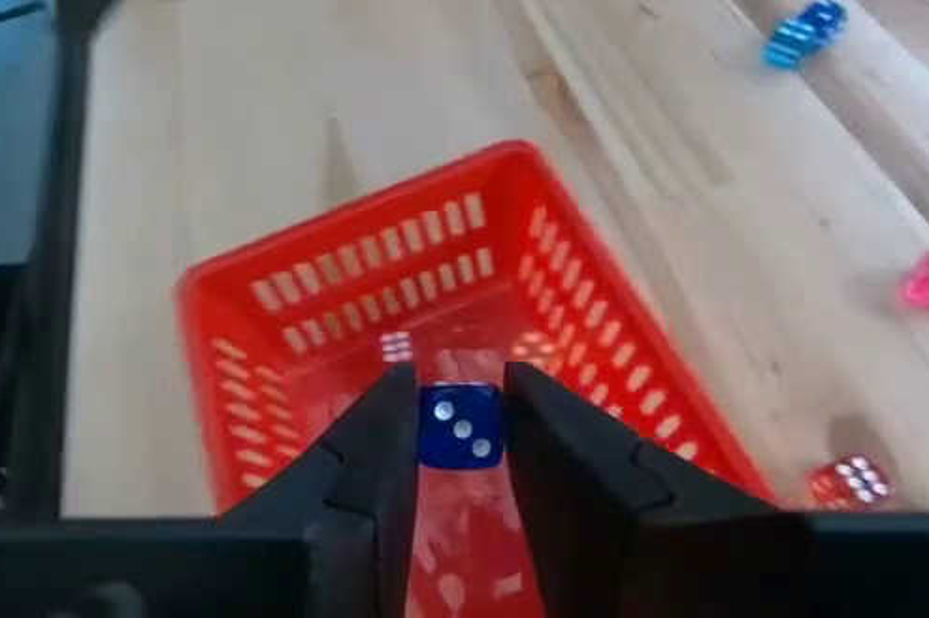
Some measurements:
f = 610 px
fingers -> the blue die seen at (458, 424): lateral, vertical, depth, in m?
left 0.003 m, then down 0.003 m, then back 0.010 m
